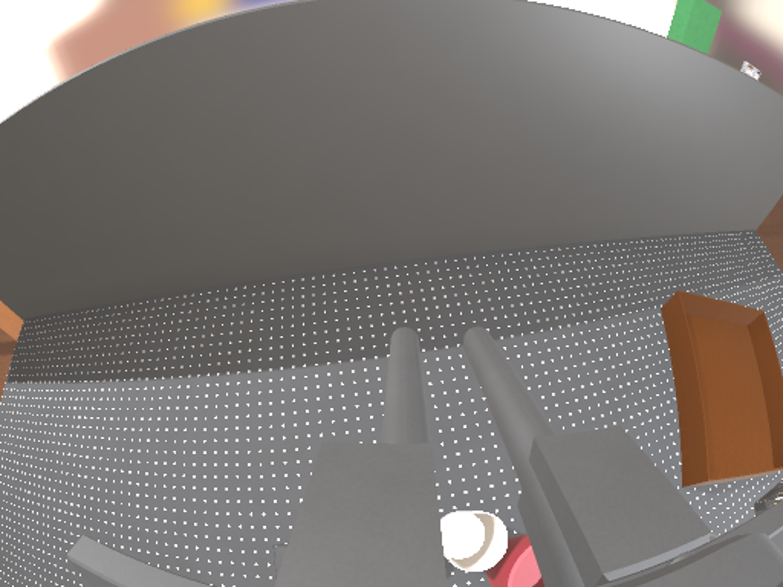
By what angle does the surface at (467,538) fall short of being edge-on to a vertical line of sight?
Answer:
90°
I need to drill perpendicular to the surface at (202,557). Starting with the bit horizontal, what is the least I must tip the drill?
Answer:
90°
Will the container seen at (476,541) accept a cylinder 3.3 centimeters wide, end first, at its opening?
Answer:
yes
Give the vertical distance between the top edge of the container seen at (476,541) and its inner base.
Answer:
9.0 centimeters
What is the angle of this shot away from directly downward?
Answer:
34°
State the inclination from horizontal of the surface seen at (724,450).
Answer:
0°
